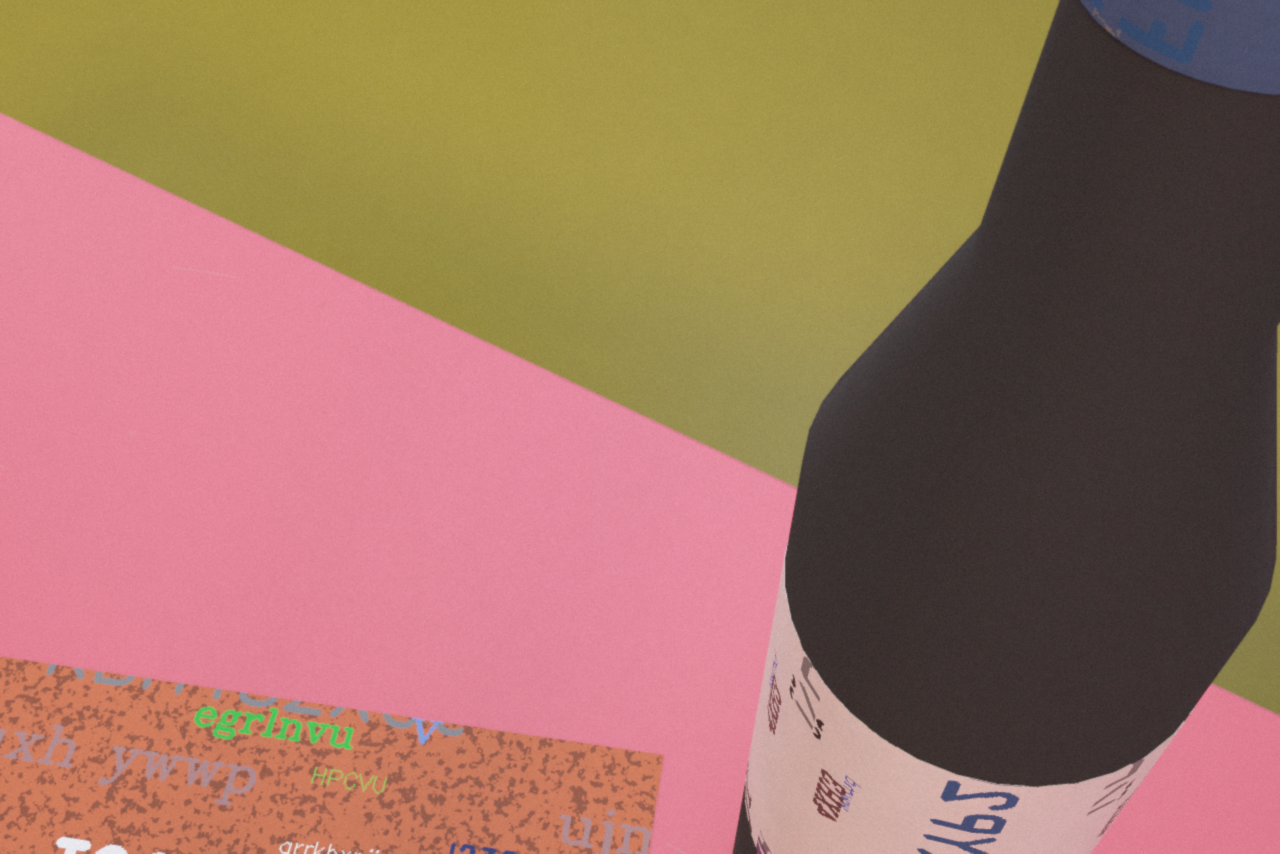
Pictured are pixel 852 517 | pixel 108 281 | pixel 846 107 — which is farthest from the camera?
pixel 846 107

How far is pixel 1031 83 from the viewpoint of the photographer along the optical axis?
0.443ft

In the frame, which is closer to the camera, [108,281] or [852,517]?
[852,517]

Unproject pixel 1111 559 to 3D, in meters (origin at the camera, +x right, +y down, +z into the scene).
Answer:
(0.051, 0.014, 0.152)

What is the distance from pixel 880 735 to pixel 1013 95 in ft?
4.383

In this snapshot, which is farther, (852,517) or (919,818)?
(919,818)

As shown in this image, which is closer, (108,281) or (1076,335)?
(1076,335)

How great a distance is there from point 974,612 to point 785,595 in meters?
0.043

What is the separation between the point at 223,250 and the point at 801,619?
0.260 metres

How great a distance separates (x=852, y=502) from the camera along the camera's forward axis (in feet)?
0.555

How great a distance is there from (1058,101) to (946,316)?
32mm

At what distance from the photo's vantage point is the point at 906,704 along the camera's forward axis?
176 mm

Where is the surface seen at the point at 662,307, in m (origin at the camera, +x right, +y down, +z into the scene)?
(0.020, -0.104, 1.238)

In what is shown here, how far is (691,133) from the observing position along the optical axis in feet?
4.524

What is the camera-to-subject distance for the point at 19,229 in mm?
401

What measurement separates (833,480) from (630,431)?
0.620 feet

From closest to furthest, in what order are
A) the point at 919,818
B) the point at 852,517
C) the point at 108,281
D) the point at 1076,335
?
the point at 1076,335, the point at 852,517, the point at 919,818, the point at 108,281

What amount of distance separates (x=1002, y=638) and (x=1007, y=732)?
0.017m

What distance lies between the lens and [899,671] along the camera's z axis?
0.172m

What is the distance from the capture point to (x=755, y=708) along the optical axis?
0.314 meters

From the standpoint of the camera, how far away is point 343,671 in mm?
318

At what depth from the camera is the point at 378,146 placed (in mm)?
1361

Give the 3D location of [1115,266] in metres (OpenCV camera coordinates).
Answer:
(0.044, -0.015, 0.130)
